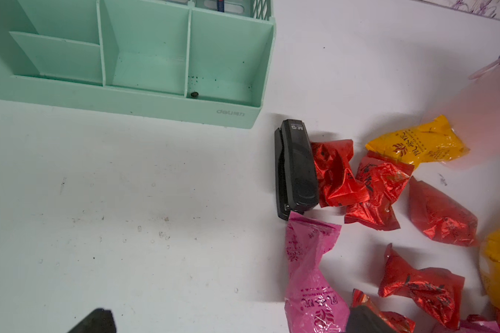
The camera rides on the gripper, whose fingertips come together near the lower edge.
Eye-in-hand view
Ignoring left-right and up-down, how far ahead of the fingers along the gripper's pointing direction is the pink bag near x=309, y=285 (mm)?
84
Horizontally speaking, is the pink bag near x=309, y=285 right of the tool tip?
yes
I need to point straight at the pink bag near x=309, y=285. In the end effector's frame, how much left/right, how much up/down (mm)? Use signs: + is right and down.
(63, 79)
